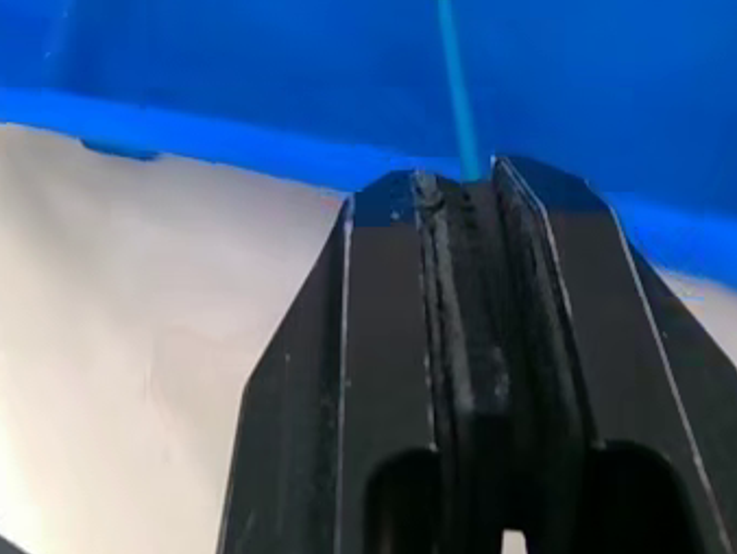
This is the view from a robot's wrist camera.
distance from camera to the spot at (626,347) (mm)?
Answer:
63 millimetres
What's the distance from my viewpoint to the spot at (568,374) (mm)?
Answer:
62 millimetres
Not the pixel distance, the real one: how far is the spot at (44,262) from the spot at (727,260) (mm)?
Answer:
267 millimetres
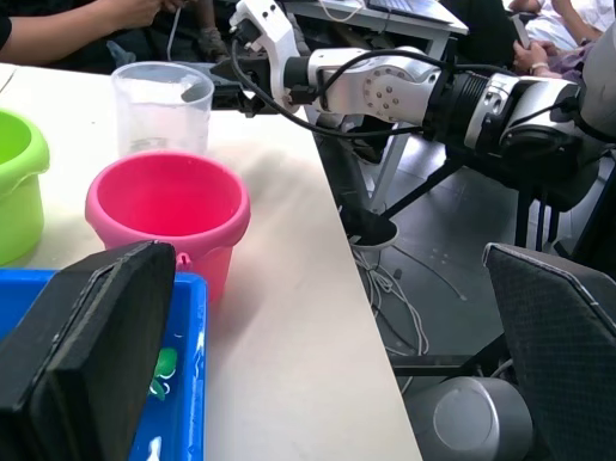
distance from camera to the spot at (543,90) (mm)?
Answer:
352 millimetres
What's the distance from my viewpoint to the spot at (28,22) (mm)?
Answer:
811 millimetres
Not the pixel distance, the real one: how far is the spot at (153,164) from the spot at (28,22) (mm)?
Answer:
664 millimetres
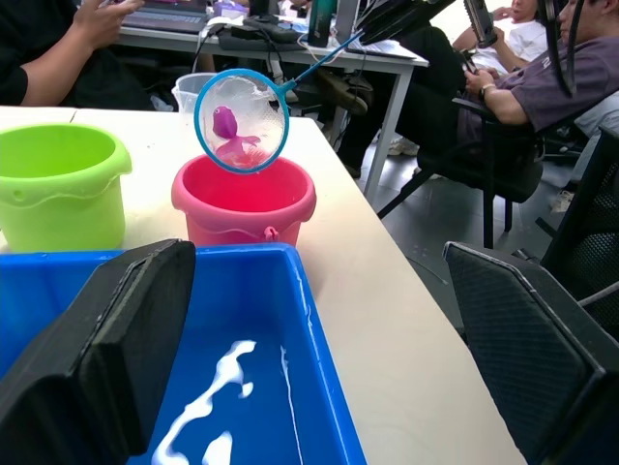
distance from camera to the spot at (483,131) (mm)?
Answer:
1067 millimetres
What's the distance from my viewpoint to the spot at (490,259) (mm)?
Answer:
77 millimetres
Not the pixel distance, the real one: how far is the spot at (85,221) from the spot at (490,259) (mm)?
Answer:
301 millimetres
